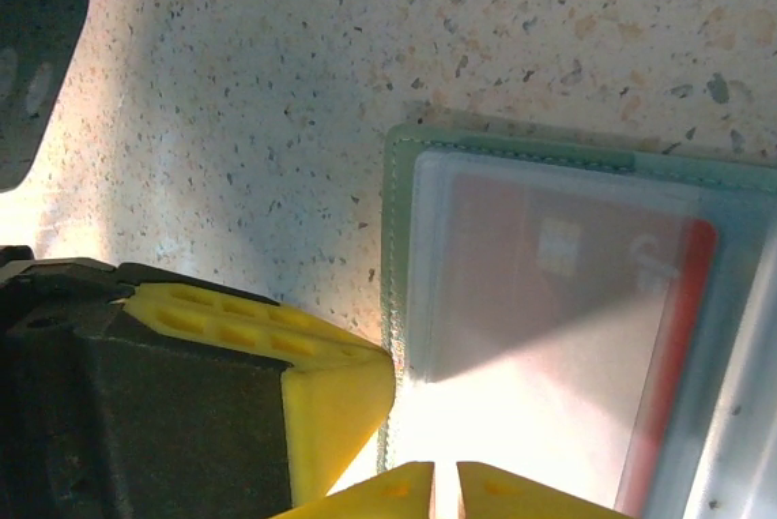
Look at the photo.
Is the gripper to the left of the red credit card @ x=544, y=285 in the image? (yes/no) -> Yes
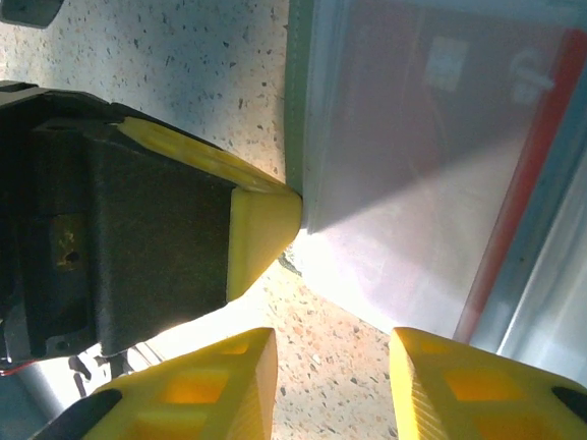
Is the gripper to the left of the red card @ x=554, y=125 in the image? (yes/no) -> Yes
